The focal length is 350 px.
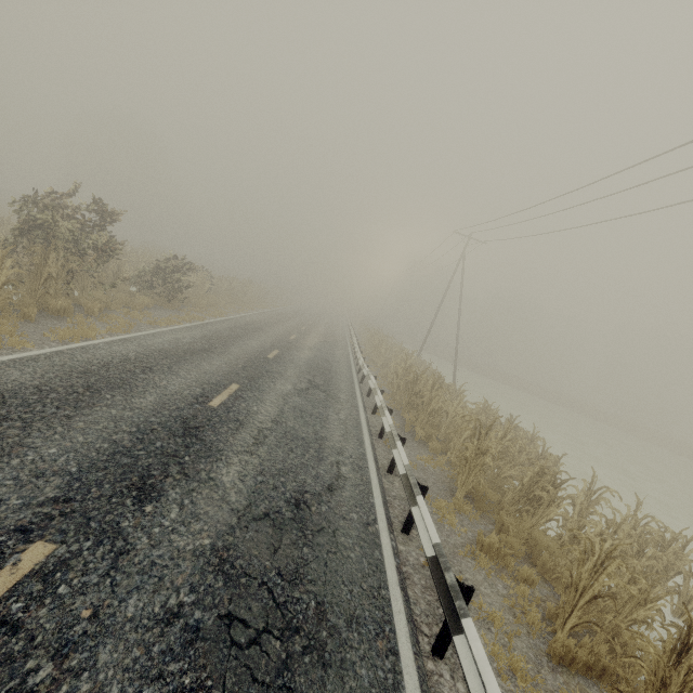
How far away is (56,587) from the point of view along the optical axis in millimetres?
2859

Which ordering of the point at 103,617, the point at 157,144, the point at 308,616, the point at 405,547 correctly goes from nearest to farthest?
the point at 103,617, the point at 308,616, the point at 405,547, the point at 157,144

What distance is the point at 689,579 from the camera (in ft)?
22.5

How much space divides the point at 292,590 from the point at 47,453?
3428 mm

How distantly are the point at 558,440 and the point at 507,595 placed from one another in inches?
909

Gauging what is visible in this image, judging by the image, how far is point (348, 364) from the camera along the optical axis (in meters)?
18.3

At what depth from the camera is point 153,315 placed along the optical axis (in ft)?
46.0

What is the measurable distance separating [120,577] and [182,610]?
0.64 metres

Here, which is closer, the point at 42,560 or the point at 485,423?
the point at 42,560

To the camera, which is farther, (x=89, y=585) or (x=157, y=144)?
(x=157, y=144)

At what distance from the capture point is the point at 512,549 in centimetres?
605

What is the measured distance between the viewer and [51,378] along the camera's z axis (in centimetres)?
611

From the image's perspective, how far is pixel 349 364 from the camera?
726 inches

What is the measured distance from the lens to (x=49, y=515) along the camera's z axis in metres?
3.46

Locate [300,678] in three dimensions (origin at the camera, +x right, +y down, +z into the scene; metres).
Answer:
(-0.39, 2.80, 2.92)

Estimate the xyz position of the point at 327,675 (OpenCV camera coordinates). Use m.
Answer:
(-0.17, 2.88, 3.04)

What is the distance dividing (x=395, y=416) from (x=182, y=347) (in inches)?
297

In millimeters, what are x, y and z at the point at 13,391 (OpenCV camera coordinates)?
(-5128, 692, 5336)

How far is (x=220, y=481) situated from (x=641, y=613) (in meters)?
6.32

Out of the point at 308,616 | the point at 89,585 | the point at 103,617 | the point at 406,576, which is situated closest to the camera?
the point at 103,617

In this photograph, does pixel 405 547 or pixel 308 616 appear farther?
pixel 405 547
